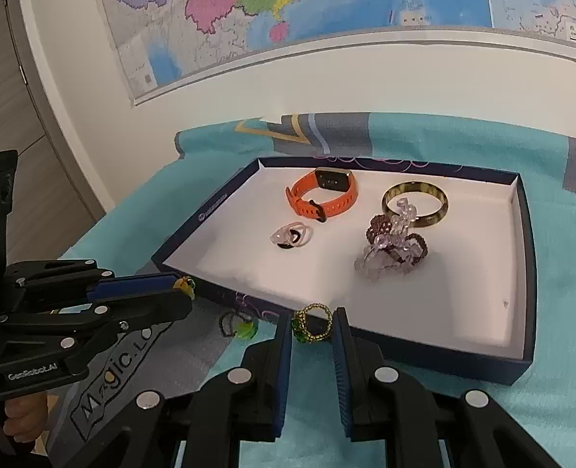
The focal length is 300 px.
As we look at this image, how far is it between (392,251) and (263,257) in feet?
0.37

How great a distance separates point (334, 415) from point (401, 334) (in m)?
0.07

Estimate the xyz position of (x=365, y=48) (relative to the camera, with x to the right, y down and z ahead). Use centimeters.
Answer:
(9.1, -23.3, 30.9)

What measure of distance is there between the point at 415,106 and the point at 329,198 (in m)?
0.17

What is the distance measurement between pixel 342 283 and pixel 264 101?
356 mm

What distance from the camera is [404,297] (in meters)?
0.19

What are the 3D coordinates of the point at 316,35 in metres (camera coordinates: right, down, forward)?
(0.032, -0.264, 0.329)

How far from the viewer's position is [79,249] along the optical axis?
0.41 meters

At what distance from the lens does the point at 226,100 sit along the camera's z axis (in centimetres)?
49.5

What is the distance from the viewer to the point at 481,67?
9.46 inches

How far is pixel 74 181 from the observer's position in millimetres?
1149

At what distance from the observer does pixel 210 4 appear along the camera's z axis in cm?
36.7

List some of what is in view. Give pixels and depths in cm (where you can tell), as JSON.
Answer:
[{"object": "yellow-and-green bead ornament", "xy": [183, 284], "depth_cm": 16.2}, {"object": "white floor", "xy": [521, 279], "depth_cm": 15.6}, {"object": "orange watch", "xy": [325, 197]}, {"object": "small pink ring", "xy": [291, 236]}, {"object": "gold beaded ring", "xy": [312, 323]}, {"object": "gold bangle", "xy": [415, 204]}]

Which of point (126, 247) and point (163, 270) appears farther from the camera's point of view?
point (126, 247)

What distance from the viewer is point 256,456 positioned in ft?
0.44

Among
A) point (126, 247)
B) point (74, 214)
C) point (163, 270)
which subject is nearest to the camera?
point (163, 270)

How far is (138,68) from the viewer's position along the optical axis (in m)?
0.57

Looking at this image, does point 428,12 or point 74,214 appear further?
point 74,214
